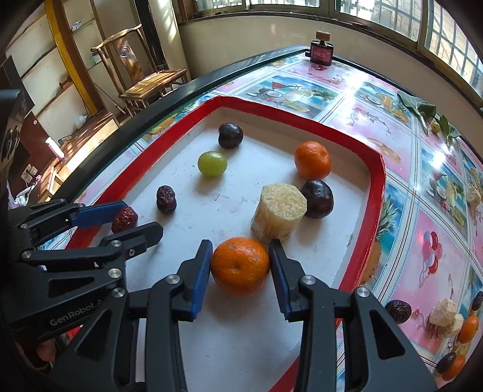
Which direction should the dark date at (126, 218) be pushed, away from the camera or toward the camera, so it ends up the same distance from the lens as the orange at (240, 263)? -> Toward the camera
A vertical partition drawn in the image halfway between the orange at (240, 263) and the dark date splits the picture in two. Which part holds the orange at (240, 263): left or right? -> Right
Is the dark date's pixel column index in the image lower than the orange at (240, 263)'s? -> Yes
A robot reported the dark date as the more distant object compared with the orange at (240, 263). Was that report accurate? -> Yes
